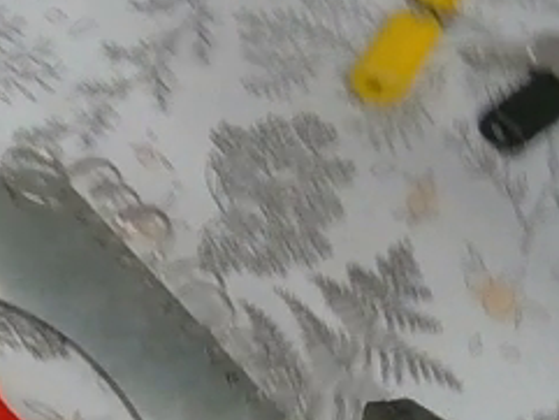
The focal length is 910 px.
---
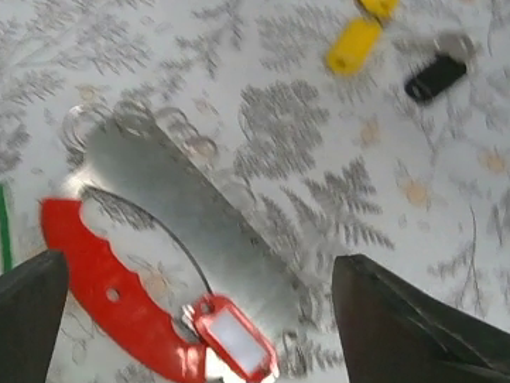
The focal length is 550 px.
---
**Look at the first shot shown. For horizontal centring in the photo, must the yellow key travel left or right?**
left

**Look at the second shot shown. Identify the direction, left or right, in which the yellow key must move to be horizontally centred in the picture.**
left

